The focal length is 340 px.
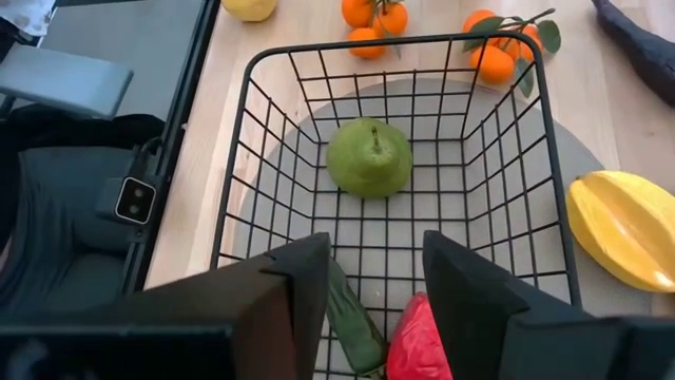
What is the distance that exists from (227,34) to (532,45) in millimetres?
390

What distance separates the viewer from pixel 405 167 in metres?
0.306

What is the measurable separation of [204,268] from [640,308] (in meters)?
0.405

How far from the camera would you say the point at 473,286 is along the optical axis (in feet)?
0.241

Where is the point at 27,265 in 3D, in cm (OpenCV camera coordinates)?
(-51.1, 12.8, 55.8)

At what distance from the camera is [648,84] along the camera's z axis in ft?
1.105

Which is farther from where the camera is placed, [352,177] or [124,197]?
[124,197]

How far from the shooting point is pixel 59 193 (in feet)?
1.951

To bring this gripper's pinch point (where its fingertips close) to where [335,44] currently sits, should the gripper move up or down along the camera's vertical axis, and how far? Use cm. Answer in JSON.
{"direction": "up", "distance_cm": 13.1}

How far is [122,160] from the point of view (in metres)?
0.641

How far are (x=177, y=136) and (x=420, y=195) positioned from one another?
307mm

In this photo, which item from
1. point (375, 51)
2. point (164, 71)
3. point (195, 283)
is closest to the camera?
point (195, 283)

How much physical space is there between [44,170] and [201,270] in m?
0.473

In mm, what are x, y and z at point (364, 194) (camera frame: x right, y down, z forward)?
(27, 6, 324)

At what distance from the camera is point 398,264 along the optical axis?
330mm

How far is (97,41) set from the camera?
1827mm

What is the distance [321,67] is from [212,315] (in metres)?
0.416

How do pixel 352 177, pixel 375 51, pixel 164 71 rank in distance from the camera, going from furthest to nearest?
pixel 164 71 > pixel 375 51 > pixel 352 177

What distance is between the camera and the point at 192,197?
398 millimetres

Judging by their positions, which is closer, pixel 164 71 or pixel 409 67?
pixel 409 67

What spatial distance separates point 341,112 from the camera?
0.392 meters

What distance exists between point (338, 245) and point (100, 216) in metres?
0.248

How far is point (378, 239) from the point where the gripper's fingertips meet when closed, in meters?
0.236

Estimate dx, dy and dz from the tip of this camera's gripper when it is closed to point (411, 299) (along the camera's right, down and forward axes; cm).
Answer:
(5.4, 7.6, 18.1)

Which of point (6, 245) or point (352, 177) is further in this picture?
point (6, 245)

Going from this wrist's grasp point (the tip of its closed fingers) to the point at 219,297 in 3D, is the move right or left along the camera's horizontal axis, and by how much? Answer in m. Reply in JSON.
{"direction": "left", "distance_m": 0.027}

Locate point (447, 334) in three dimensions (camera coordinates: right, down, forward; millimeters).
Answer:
(28, 37, 86)
